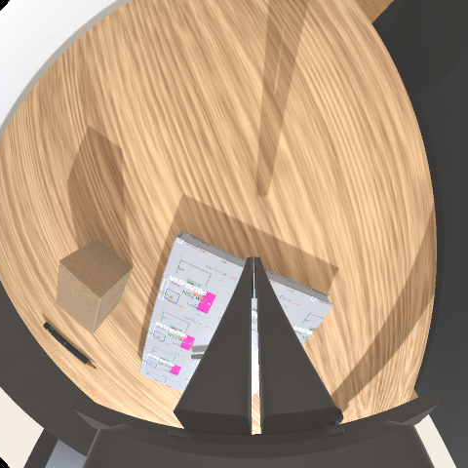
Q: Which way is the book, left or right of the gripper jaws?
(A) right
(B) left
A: B
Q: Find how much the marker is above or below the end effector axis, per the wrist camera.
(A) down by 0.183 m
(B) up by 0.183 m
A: A
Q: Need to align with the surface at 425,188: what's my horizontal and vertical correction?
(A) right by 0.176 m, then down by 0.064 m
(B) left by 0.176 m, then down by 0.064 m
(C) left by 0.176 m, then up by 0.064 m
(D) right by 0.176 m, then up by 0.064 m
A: D
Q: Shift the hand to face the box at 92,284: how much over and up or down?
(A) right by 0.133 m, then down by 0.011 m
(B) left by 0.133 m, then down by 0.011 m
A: B
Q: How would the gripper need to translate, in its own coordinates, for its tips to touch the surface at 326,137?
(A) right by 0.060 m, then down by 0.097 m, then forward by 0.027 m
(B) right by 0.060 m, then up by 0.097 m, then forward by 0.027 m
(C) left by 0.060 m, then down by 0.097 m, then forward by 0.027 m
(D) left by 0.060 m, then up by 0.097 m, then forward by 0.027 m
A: B
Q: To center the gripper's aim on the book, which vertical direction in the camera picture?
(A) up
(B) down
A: B
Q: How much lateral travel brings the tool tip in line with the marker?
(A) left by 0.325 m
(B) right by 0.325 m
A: A
